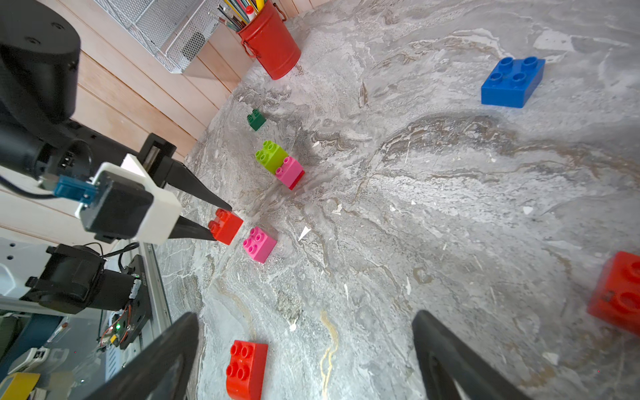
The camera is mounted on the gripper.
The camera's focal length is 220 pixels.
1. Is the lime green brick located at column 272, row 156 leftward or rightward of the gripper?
My answer: left.
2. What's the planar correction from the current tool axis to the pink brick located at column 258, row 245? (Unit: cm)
The sideways and vertical offset from the gripper's axis to the pink brick located at column 258, row 245 is 6 centimeters left and 9 centimeters down.
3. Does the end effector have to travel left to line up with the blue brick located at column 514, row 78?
No.
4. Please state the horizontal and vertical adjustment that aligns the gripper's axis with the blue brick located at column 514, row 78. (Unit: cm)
The gripper should go 17 centimeters right and 9 centimeters up.
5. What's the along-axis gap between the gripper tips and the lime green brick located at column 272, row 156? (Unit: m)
0.22 meters.
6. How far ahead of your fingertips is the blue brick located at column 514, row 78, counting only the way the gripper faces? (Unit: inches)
About 6 inches along the axis.
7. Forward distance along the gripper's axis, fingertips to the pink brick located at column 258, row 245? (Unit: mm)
168 millimeters in the pointing direction.
